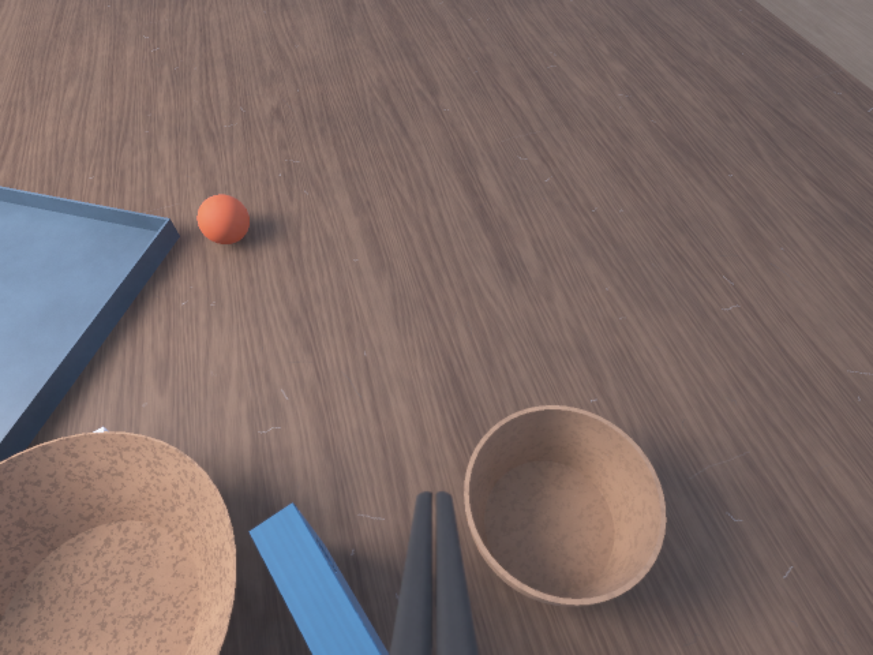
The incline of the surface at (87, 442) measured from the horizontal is 60 deg.
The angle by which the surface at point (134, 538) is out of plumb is 90 deg.
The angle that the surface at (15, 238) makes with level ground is 0 deg.
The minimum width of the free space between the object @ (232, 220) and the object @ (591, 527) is 27 centimeters.
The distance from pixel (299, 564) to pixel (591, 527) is 17 centimeters.
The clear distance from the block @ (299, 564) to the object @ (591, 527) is 6 centimeters.
